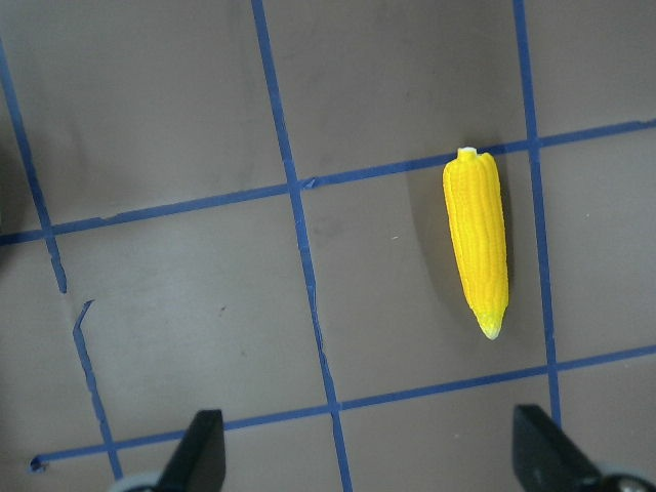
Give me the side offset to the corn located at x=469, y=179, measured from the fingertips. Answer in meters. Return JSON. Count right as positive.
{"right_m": 0.109}
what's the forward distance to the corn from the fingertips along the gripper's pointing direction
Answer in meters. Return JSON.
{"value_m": 0.273}
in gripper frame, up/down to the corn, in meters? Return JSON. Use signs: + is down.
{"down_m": -0.090}
